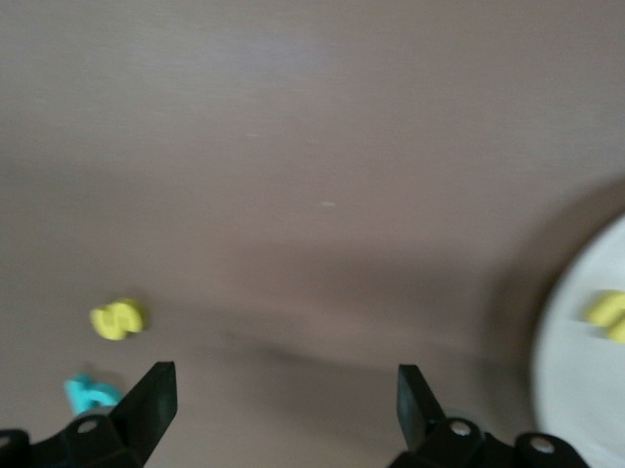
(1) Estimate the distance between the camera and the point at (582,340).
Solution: 19.8 cm
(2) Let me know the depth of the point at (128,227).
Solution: 21.0 cm
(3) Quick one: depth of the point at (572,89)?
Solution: 18.7 cm
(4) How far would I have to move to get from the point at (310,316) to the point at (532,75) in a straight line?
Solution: 17.0 cm
